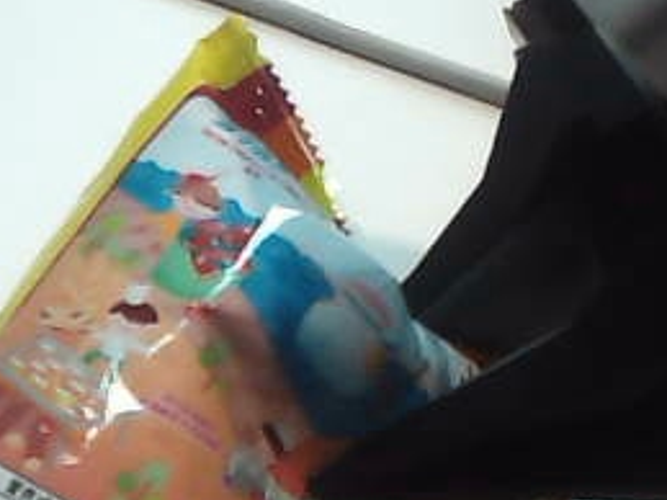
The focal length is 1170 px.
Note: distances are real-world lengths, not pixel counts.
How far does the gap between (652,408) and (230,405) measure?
71 millimetres

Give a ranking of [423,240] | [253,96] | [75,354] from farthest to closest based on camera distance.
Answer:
[423,240] → [253,96] → [75,354]

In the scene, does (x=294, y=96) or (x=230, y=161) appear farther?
(x=294, y=96)

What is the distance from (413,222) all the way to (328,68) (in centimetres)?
5.9

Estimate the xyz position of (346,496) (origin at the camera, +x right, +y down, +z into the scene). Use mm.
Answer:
(2, 42, 199)

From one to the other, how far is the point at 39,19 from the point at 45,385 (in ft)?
0.68

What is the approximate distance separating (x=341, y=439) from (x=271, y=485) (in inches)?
0.60

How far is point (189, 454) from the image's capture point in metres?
0.18

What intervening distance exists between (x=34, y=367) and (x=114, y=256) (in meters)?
0.02

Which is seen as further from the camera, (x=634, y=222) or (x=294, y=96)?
(x=294, y=96)

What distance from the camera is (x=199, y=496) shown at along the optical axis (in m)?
0.18

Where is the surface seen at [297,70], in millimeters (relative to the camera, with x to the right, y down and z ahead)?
(-11, -56, 382)

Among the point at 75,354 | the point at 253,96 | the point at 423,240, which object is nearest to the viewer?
the point at 75,354

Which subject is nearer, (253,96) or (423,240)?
(253,96)

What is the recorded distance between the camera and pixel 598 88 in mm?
207

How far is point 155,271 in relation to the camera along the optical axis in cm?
19.0

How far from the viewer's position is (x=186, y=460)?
0.18m

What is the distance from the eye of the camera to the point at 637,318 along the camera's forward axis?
183 millimetres

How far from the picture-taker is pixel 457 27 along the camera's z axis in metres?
0.41

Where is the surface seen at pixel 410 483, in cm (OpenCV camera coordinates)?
(1.3, 4.0, 19.7)

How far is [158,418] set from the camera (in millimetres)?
182

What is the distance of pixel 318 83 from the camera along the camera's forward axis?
0.38m

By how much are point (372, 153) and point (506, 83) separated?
0.06m
